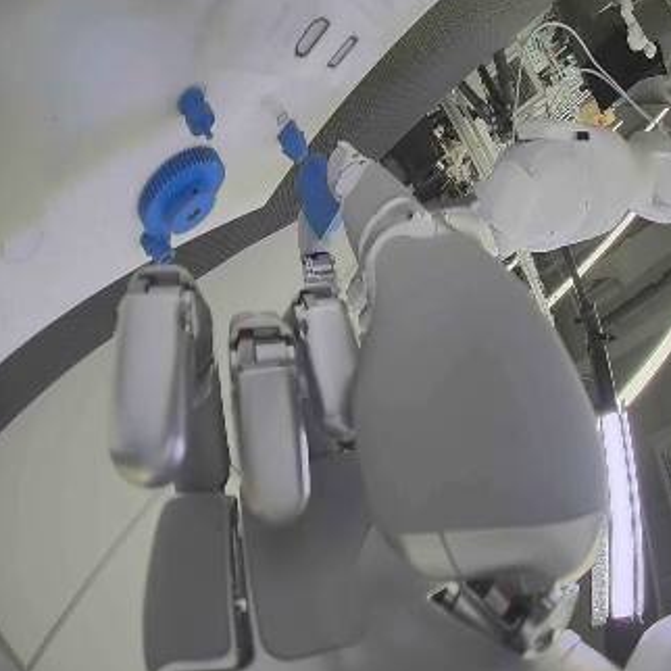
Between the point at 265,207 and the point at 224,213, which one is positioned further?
the point at 265,207

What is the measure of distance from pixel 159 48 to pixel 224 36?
29mm

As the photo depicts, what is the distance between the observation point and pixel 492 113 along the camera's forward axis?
552 millimetres

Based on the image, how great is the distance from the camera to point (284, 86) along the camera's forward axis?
0.525 ft

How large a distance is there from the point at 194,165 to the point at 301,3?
0.098 metres

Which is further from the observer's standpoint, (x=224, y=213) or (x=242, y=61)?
(x=224, y=213)

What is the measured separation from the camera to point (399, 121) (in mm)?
445

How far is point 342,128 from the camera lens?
31.6 centimetres

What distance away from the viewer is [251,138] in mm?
191

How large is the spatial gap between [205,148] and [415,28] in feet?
0.680

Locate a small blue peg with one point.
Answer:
[317,190]

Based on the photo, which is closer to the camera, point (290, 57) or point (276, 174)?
point (290, 57)

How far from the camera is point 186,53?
0.089 metres

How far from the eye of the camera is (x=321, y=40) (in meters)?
0.130

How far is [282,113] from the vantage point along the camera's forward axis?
0.162 m

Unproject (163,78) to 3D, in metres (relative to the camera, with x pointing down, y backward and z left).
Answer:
(-0.085, -0.092, 0.081)

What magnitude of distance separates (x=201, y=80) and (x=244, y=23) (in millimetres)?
34

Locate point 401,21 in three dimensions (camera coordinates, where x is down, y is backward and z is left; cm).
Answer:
(-19.1, -15.6, -4.3)
